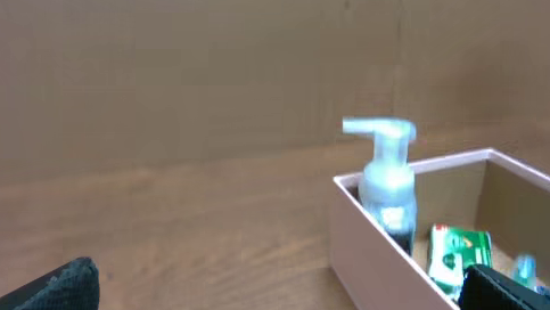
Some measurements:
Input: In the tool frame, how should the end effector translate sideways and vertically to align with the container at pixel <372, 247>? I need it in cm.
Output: In the tool frame, pointing the fingers straight at the container at pixel <372, 247> calls for a shift of 7.0 centimetres right and 12.3 centimetres down.
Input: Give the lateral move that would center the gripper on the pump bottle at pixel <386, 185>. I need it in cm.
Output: The side offset from the fingertips to the pump bottle at pixel <386, 185> works out to 8.2 centimetres right.
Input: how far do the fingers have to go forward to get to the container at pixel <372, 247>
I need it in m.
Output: Counting only the direction the gripper points, the container at pixel <372, 247> is ahead of the jaw tips by 0.151 metres.
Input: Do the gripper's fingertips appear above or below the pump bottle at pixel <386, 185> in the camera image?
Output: In the camera image, the gripper's fingertips are below the pump bottle at pixel <386, 185>.
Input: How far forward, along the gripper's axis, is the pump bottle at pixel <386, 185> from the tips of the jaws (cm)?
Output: Looking down the gripper's axis, the fingertips are behind the pump bottle at pixel <386, 185> by 17.8 centimetres.
